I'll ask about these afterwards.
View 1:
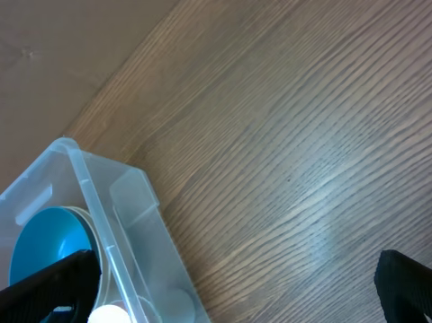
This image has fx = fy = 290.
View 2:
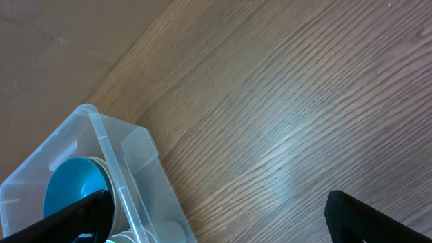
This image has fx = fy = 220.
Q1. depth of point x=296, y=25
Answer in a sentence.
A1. From where the picture was taken, point x=296, y=25 is about 35.8 centimetres away.

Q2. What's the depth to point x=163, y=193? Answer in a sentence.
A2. The camera sees point x=163, y=193 at a depth of 41.2 centimetres.

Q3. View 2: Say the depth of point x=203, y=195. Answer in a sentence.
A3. The camera sees point x=203, y=195 at a depth of 38.5 centimetres.

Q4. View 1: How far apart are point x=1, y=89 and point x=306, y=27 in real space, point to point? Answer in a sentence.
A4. The 3D distance between point x=1, y=89 and point x=306, y=27 comes to 44.9 centimetres.

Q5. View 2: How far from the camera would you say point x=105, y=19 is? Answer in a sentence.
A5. Point x=105, y=19 lies at roughly 43.3 centimetres from the camera.

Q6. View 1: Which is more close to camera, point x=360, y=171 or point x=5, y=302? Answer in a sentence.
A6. Comparing point x=360, y=171 with point x=5, y=302, the nearer to the camera is point x=5, y=302.

